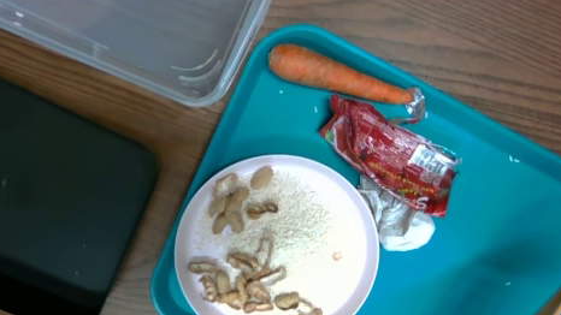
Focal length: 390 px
Suppose a robot must pull the teal tray @ [460, 289], not push it, so it ends up further off-centre in the image. Which side of the teal tray @ [460, 289] should the gripper hold, right or left?
Answer: right
Suppose the carrot @ [302, 66] got nudged directly away from the red wrapper @ [391, 154]. Would it move to the right or left in the image?
Answer: left
If one person said the carrot @ [302, 66] is left of the red wrapper @ [391, 154] and another said the red wrapper @ [391, 154] is left of the carrot @ [302, 66], which claim would be wrong, the first claim or the second claim?
Answer: the second claim
Which direction, left or right, would you tug the teal tray @ [460, 289] to get it nearer the middle of the image?
Answer: left
